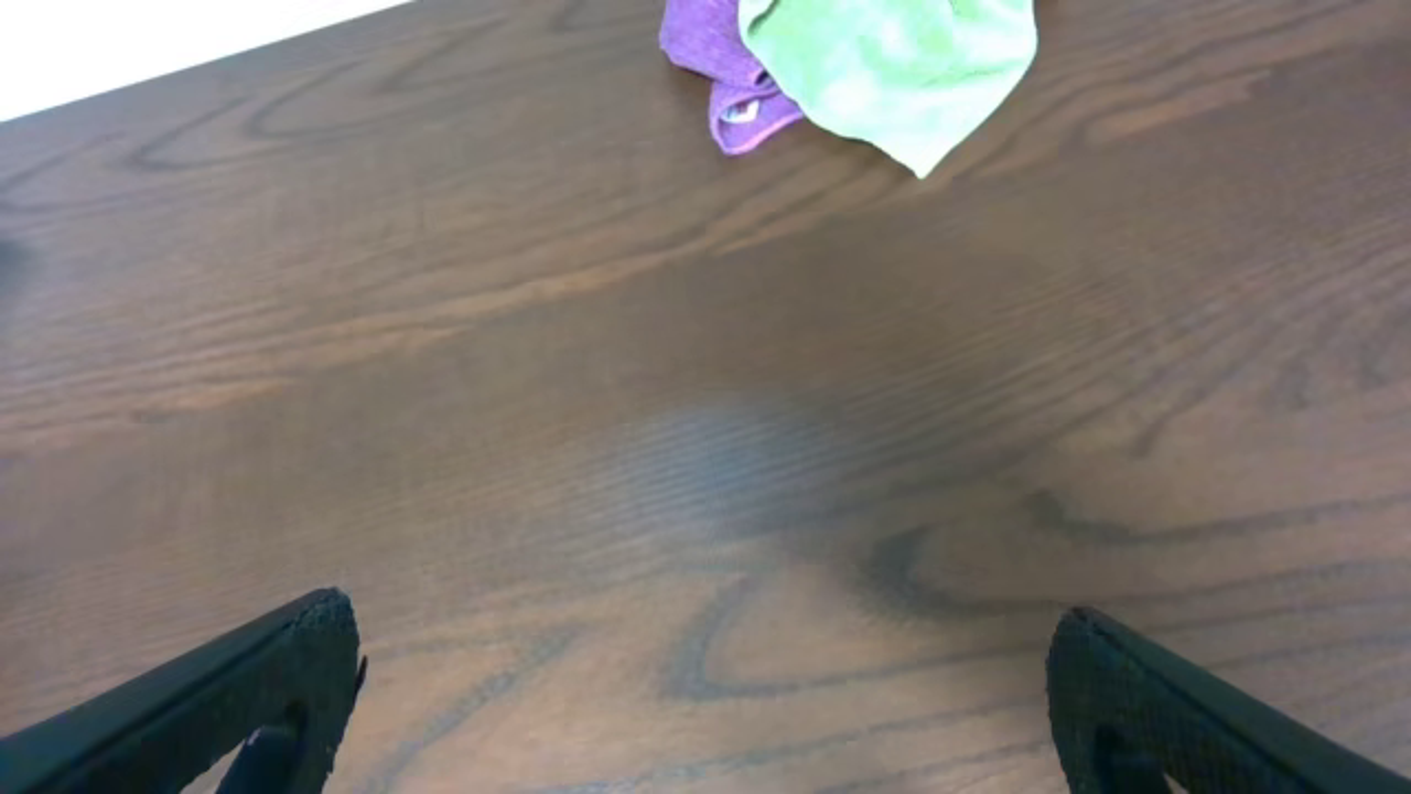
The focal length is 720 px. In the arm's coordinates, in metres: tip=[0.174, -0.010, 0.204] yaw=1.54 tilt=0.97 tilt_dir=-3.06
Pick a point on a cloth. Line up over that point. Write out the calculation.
Cloth: at (898, 69)
Spot straight below the gripper: (793, 757)
Error right in the image ≈ 0.086 m
Error up in the image ≈ 0.359 m
Image right, in the arm's axes = (cos(yaw), sin(yaw)) = (cos(1.54), sin(1.54)) = (0.031, 1.000)
Image up, in the arm's axes = (-sin(yaw), cos(yaw)) = (-1.000, 0.031)
Move = error right * image right + error up * image up = 0.086 * (0.031, 1.000) + 0.359 * (-1.000, 0.031) = (-0.356, 0.097) m
Target = tip + move = (0.174, -0.010) + (-0.356, 0.097) = (-0.182, 0.087) m
Length of the move = sqrt((-0.356)^2 + 0.097^2) = 0.369 m
Lined up already (within 0.02 m)? 0.369 >= 0.02, so no
